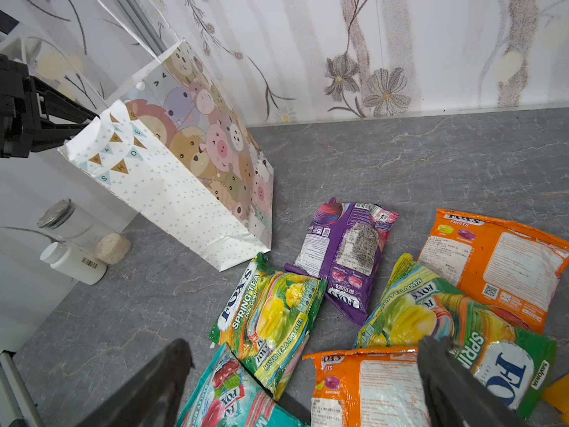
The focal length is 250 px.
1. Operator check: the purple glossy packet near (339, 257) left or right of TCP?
Hmm, right.
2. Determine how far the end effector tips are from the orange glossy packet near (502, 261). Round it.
Distance is 27 centimetres.
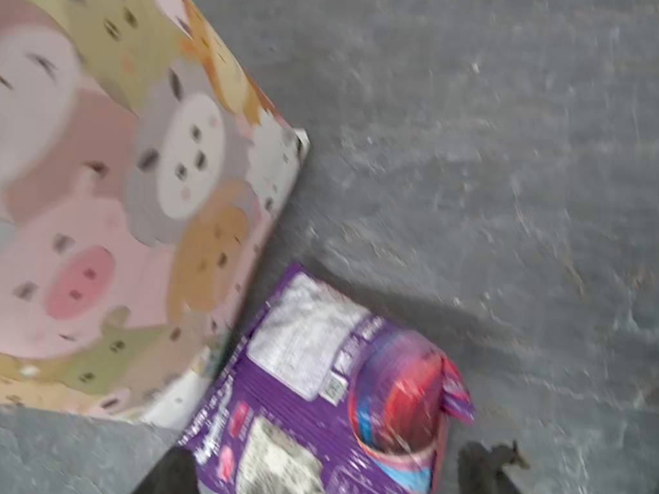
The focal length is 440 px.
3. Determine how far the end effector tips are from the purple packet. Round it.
Distance is 12 centimetres.
